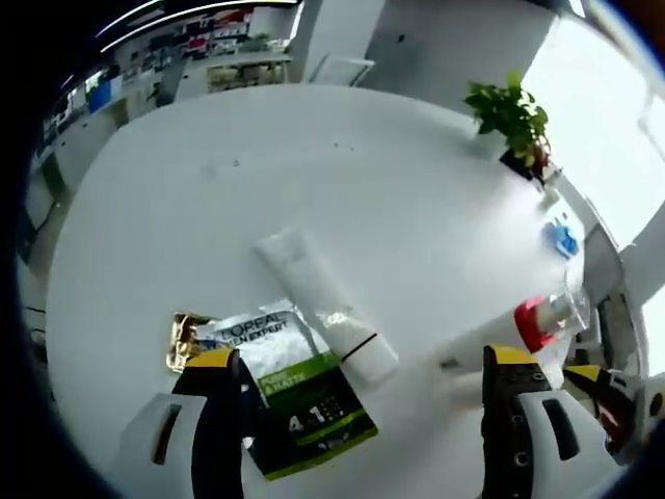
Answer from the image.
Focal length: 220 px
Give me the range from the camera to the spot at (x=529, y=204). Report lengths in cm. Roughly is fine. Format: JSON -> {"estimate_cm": 57}
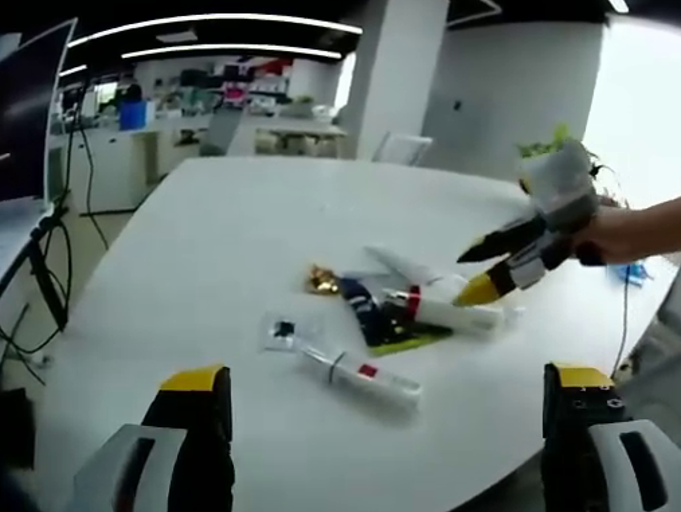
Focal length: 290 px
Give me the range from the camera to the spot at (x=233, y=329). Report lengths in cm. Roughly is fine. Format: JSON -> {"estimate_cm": 30}
